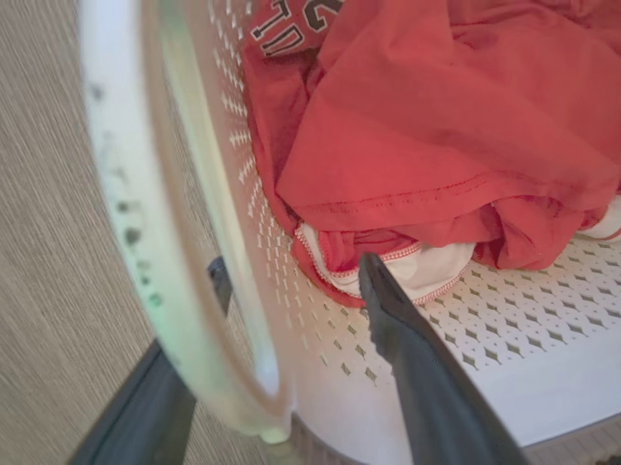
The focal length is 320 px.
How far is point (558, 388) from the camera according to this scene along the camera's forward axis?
0.441 ft

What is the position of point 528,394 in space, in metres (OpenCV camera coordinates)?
(0.092, 0.069, 0.135)

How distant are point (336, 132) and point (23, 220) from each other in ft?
0.72

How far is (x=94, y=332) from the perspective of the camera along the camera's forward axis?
24.0 cm

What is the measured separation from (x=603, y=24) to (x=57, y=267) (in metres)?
0.37

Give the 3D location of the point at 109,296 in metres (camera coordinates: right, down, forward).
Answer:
(-0.151, 0.048, 0.233)

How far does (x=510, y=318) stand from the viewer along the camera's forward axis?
17.0cm

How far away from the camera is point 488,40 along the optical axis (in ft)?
0.48

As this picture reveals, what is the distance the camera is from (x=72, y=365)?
246 millimetres

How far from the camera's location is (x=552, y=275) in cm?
18.8

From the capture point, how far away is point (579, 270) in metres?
0.19

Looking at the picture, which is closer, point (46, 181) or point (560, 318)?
point (560, 318)

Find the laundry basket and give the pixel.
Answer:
[540,310]

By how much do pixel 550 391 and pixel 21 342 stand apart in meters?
0.34

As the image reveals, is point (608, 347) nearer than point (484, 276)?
Yes

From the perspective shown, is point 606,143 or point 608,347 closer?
point 608,347

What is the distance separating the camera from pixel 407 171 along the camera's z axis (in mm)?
139

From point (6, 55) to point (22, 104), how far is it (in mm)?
30
